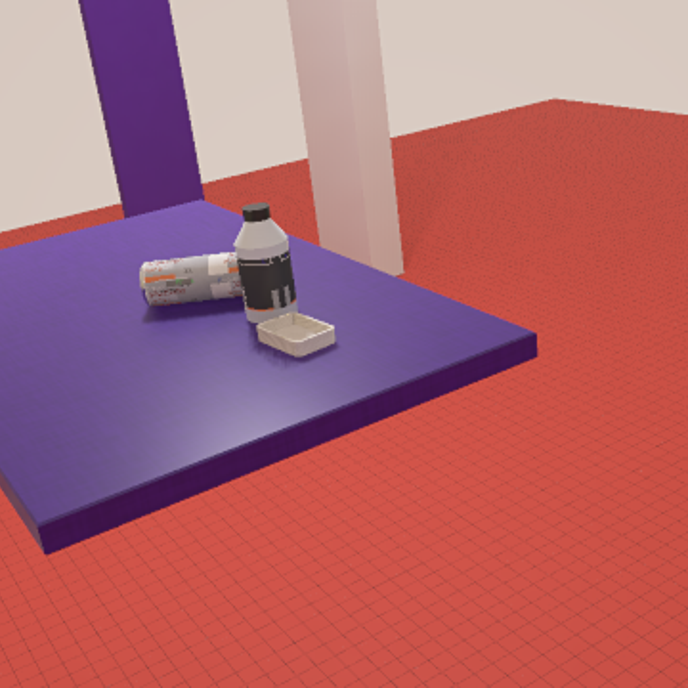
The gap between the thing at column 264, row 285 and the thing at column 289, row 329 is 22 mm.
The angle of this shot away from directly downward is 67°.
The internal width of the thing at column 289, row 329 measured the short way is 46 mm.
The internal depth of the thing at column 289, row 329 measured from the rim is 13 mm.
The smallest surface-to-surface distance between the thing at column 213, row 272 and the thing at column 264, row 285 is 26 mm.
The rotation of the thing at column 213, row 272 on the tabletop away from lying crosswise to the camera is 1°.
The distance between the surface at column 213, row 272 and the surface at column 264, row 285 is 106 mm.
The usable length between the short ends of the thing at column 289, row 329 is 72 mm.
